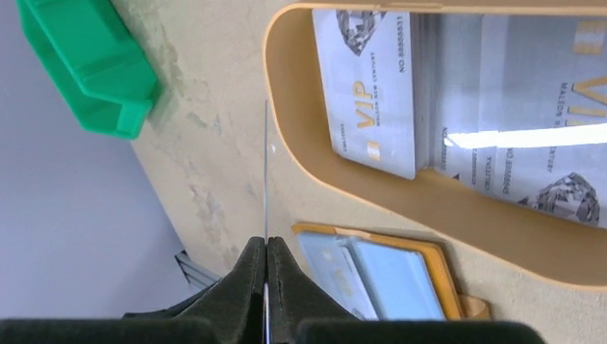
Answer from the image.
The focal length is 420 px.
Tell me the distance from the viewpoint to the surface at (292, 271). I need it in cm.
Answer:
I'd say 11 centimeters.
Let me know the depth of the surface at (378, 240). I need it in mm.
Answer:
Somewhere near 297 millimeters.
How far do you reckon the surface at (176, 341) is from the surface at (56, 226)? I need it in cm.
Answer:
Looks like 74 centimeters.
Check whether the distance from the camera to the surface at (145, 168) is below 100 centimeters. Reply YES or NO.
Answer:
YES
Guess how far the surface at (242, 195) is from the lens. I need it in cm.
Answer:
44 centimeters.
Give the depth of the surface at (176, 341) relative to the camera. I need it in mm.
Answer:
Somewhere near 31 millimeters.
